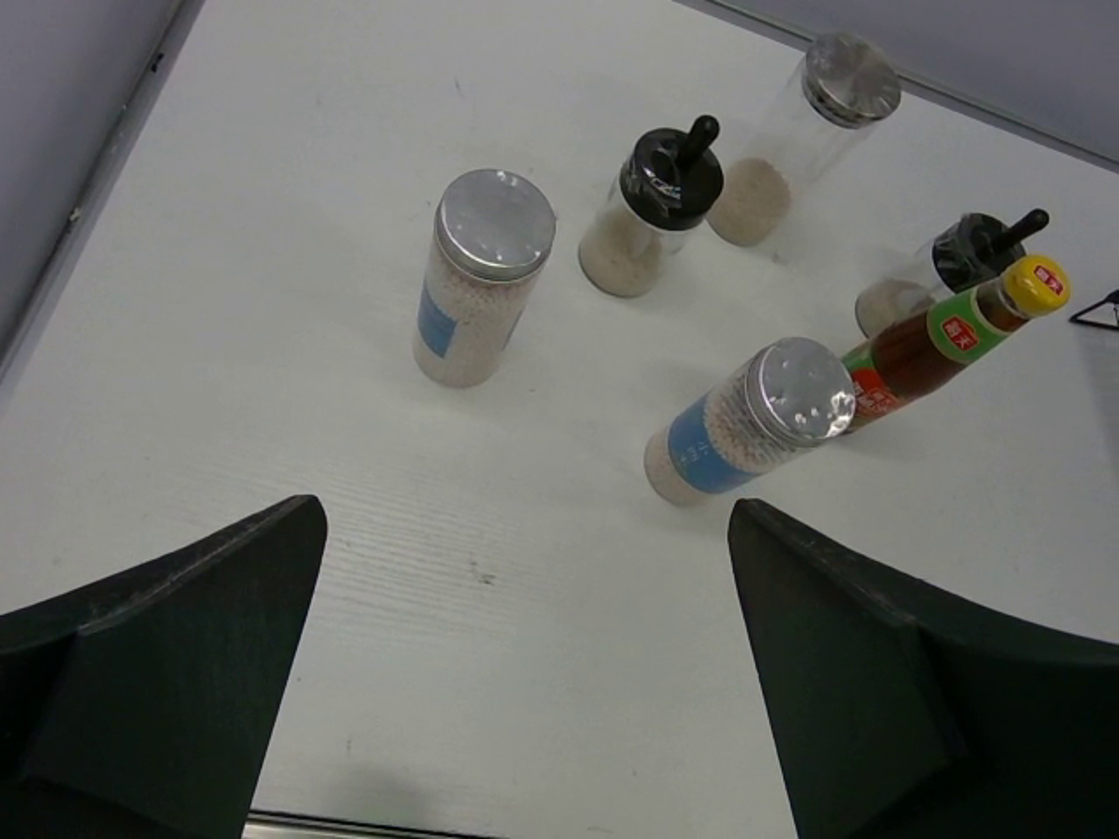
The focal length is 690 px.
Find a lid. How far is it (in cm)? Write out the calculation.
Position in the image: (495, 222)
Opposite edges: (442, 198), (550, 252)
Size in the image = √((550 − 442)² + (252 − 198)²) = 121 px
True size ≈ 5.6 cm
Distance from the camera = focal length × true size / size in the image = 690 × 5.6 / 121 = 31.9 cm
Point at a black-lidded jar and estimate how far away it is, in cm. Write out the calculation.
Position in the image: (667, 187)
Opposite edges: (617, 178), (694, 226)
Size in the image = √((694 − 617)² + (226 − 178)²) = 91 px
True size ≈ 5.6 cm
Distance from the camera = focal length × true size / size in the image = 690 × 5.6 / 91 = 42.5 cm
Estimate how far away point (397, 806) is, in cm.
35.9
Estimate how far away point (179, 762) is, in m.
0.090
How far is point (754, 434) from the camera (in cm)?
34.6
